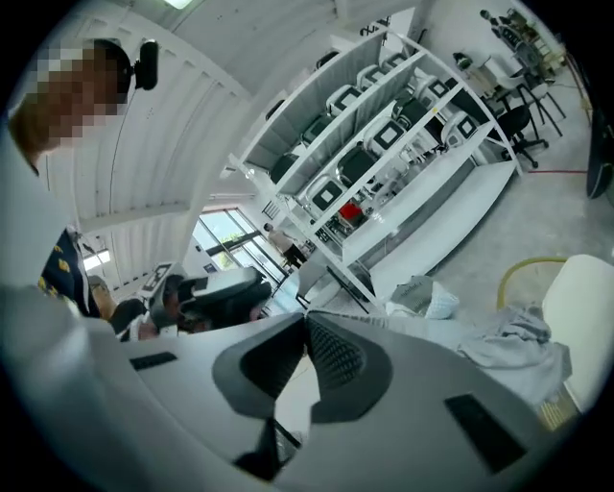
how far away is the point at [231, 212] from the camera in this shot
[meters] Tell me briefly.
Approximately 7.51 metres.
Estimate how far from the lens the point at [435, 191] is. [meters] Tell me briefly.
About 0.80 metres from the camera.
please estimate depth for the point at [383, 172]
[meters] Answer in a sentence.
It's roughly 1.92 metres from the lens.
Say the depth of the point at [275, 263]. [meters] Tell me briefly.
About 7.12 metres.
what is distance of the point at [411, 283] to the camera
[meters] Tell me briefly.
0.89 metres from the camera.
